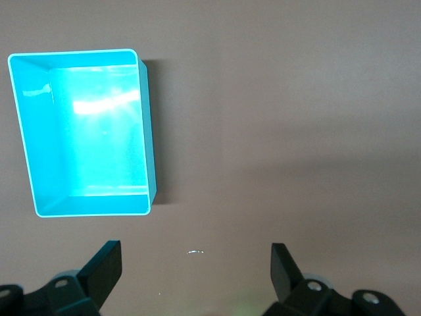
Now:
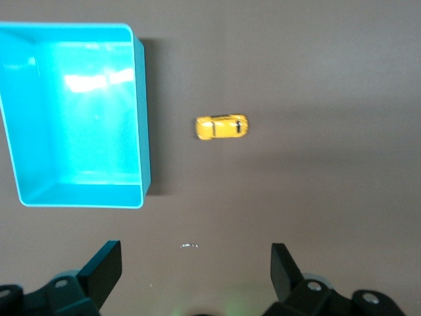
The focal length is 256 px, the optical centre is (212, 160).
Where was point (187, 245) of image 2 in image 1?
[194, 251]
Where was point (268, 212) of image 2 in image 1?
[268, 217]
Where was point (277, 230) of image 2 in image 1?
[278, 233]
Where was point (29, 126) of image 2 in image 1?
[45, 144]
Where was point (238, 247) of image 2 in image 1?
[242, 252]
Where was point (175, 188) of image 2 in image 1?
[180, 197]
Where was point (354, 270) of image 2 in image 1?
[356, 271]
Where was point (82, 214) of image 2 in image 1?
[93, 225]
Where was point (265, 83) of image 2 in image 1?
[259, 96]
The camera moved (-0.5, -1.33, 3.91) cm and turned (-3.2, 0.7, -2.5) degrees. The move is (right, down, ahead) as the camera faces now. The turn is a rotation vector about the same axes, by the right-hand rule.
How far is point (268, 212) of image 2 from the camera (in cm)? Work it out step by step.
Match in image 1: (268, 217)
Lens distortion: small
Corrected for the turn = (268, 217) rotated by (3.2, -0.7, 2.5) degrees = (262, 204)
Disparity in y = 204 - 212 = -8 px, too small to triangulate
Depth ≈ 60.2 cm
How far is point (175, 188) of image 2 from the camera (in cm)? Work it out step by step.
Match in image 1: (180, 197)
Lens distortion: small
Corrected for the turn = (180, 197) rotated by (3.2, -0.7, 2.5) degrees = (176, 181)
Disparity in y = 181 - 188 = -7 px, too small to triangulate
Depth ≈ 58.8 cm
